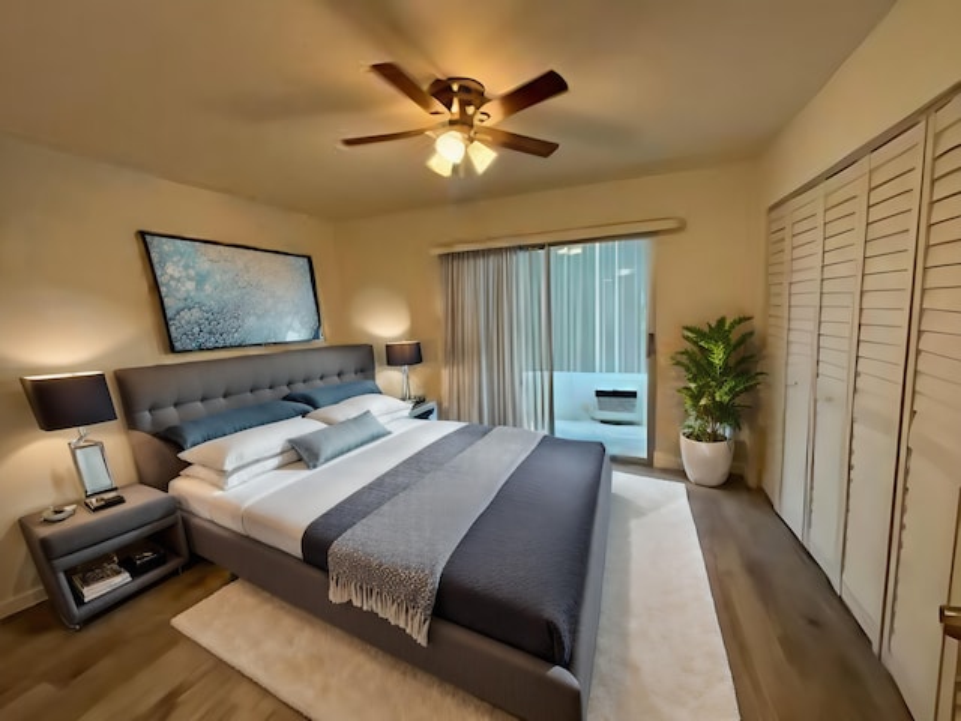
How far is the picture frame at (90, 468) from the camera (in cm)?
219.1
